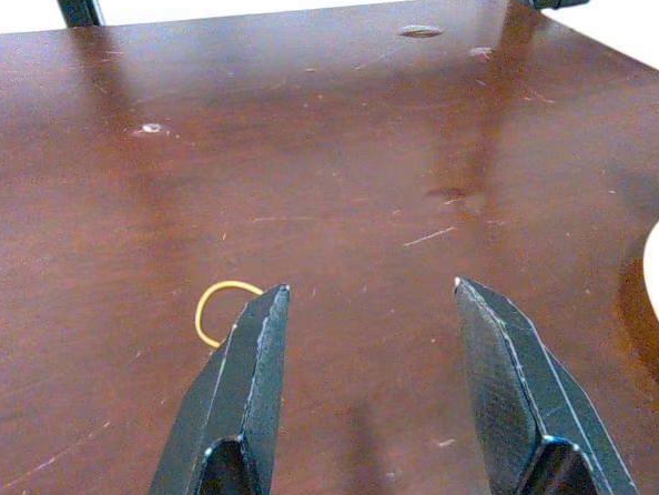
I'd like the distance from the camera to the spot at pixel (606, 54).
Answer: 48.9 cm
Depth check: is the spot at pixel (212, 458) in front of the spot at pixel (32, 82) from the camera's point of view? (Y/N)
Answer: Y
Tell me how far it is between the spot at pixel (606, 54) and the spot at pixel (300, 445).
Answer: 52.7 cm
Of the two, the spot at pixel (300, 445) and the spot at pixel (297, 68), which is closest to the camera?
Answer: The spot at pixel (300, 445)
What's the spatial distance between the spot at pixel (525, 243) and the spot at pixel (297, 68)?
Answer: 31.1 cm
What distance is the spot at pixel (525, 243) from the camera at?
Answer: 28.0 cm
